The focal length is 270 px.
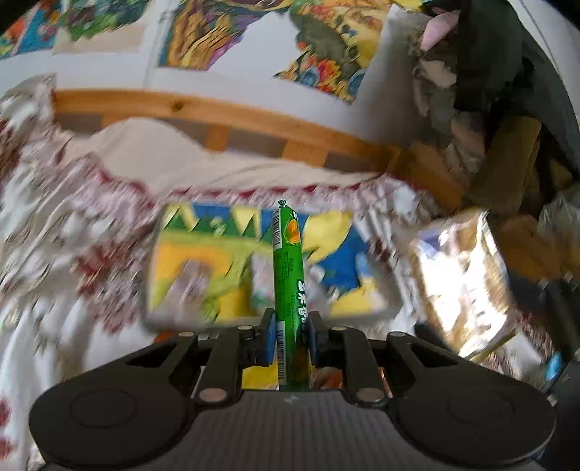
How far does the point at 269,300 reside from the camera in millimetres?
322

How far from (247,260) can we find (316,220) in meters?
0.178

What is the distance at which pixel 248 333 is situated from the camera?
10.3 centimetres

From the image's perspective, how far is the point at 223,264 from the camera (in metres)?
0.395

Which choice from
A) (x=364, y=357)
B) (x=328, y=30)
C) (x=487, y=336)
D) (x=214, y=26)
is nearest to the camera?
(x=364, y=357)

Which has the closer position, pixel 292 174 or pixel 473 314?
pixel 473 314

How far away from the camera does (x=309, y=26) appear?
492mm

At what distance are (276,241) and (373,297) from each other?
0.285 metres

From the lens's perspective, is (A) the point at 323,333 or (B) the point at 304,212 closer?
(A) the point at 323,333

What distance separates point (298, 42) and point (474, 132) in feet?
1.533

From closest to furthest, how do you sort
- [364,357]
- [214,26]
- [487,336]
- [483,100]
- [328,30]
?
[364,357] → [487,336] → [483,100] → [214,26] → [328,30]

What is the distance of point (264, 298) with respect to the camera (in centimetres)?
32.2

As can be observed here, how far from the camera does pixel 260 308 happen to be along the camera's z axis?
313 mm

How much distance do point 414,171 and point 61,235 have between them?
2.736ft

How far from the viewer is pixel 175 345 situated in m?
0.083

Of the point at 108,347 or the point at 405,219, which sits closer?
the point at 108,347

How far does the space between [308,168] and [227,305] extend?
41.5 cm

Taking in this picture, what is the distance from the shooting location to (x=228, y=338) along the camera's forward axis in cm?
9.1

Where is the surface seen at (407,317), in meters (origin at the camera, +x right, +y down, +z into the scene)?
(0.181, 0.102, 0.387)

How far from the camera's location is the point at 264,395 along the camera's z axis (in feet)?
0.197

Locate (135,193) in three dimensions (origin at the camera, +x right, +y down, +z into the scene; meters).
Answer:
(-0.266, -0.098, 0.392)

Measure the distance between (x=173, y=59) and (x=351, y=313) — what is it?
2.109ft

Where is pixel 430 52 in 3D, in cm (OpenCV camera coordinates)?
(33.0, -47.6, 44.4)
